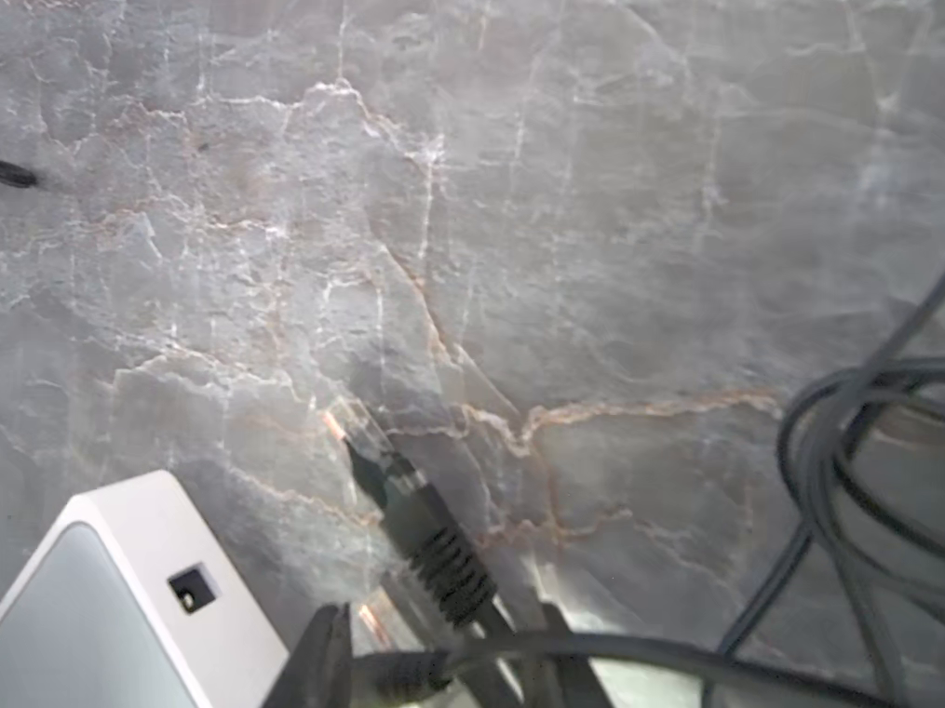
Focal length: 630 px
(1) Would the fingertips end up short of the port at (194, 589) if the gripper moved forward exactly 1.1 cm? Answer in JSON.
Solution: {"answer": true}
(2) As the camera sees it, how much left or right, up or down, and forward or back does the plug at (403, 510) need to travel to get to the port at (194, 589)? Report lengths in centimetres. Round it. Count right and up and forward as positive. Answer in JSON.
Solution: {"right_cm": -4, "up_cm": -2, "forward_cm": 2}
